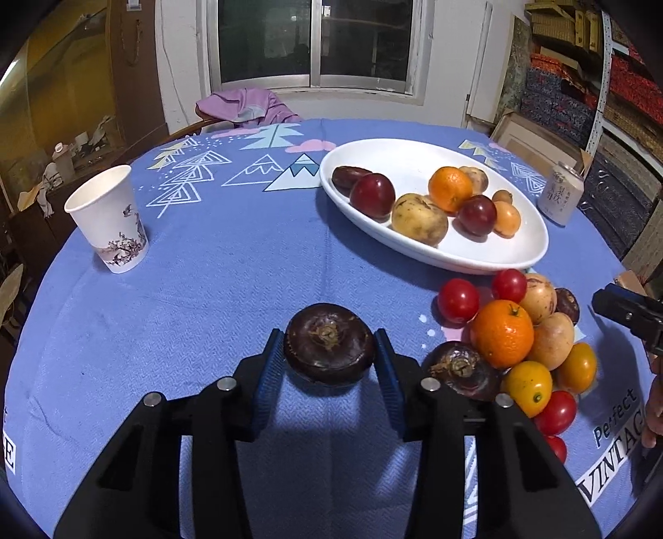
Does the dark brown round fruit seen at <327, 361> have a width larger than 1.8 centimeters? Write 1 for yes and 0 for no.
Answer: 1
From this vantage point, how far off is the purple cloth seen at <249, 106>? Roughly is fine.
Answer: Roughly 81 centimeters from the viewpoint.
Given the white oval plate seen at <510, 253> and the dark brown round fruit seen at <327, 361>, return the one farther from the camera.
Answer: Farther: the white oval plate
